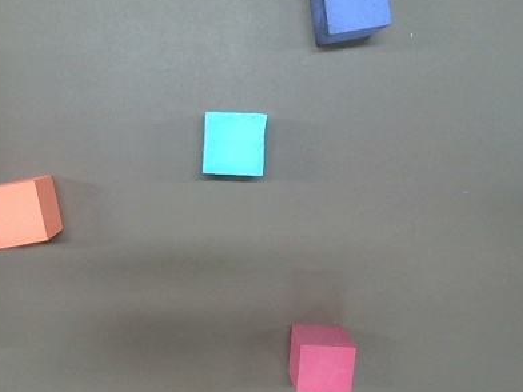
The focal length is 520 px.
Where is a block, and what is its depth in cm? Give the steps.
Position in the image: (20, 208)
Endpoints: (14, 181), (27, 243)
Size in the image = sqrt((27 - 14)^2 + (243 - 181)^2) = 63 px
Physical size: about 6.3 cm
Distance from the camera = focal length * physical size / size in the image = 520 * 6.3 / 63 = 52.0 cm
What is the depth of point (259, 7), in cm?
53.0
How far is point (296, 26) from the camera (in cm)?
53.3
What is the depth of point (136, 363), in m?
0.608
